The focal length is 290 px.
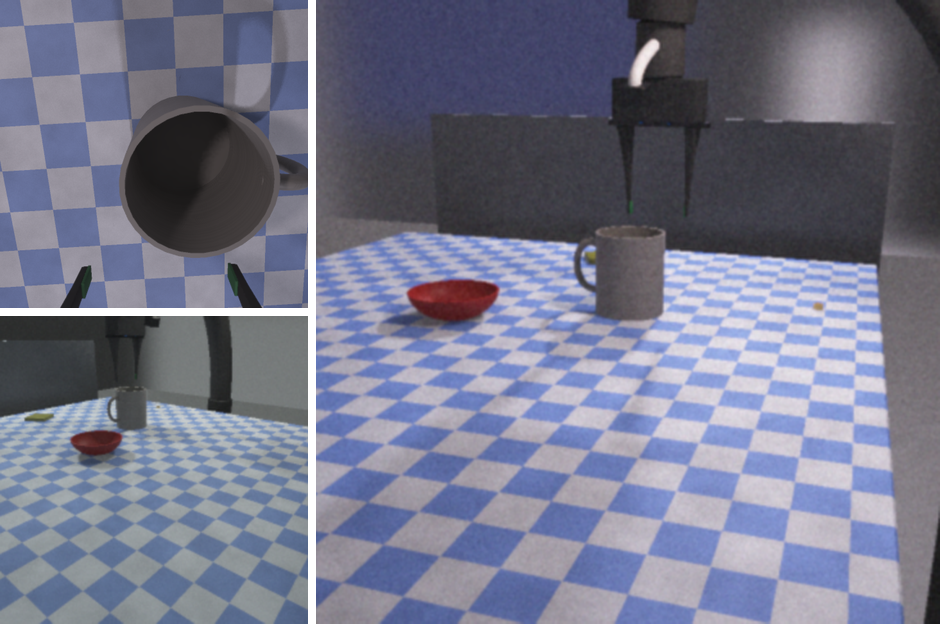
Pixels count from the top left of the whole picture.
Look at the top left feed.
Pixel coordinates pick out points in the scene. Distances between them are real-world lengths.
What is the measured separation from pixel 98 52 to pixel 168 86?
0.205ft

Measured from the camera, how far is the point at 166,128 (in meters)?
0.245

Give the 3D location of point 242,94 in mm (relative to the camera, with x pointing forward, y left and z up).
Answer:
(242, -74, 50)

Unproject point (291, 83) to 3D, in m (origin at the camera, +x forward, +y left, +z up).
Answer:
(0.240, -0.113, 0.058)

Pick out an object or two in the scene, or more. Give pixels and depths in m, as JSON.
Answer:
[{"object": "mug", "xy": [201, 177], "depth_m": 0.256}]

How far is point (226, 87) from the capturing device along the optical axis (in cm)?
24.1

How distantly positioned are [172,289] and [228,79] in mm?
204

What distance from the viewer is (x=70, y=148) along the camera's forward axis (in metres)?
0.254

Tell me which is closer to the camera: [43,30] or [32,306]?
[43,30]

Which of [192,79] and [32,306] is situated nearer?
[192,79]

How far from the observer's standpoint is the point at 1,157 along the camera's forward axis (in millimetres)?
256

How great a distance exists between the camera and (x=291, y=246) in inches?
10.86

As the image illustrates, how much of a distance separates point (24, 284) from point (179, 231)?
0.189 metres

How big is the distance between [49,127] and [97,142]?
0.042m

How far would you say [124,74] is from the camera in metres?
0.239

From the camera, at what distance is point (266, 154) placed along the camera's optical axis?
0.156 metres

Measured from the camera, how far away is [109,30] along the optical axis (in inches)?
9.09

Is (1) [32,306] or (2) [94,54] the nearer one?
(2) [94,54]
